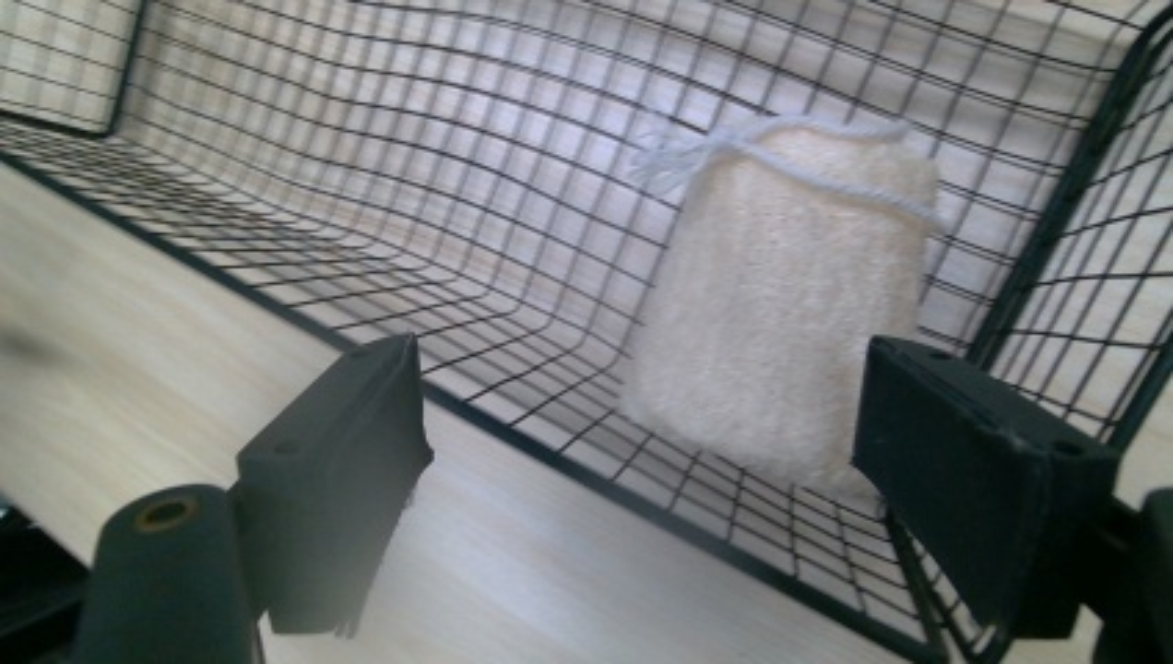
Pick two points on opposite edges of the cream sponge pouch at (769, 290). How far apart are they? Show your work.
Actual size ≈ 7.3 cm
Endpoints: (735, 459), (805, 118)
Size in pixels = √((805 − 735)² + (459 − 118)²) = 348 px
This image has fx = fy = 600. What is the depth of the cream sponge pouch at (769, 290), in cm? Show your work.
Distance = focal length × actual size / size in pixels = 600 × 7.3 / 348 = 12.6 cm
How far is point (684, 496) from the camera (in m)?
0.197
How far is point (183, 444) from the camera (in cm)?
27.6
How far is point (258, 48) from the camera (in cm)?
25.4
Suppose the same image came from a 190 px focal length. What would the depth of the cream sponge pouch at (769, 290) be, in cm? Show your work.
Distance = focal length × actual size / size in pixels = 190 × 7.3 / 348 = 4.0 cm
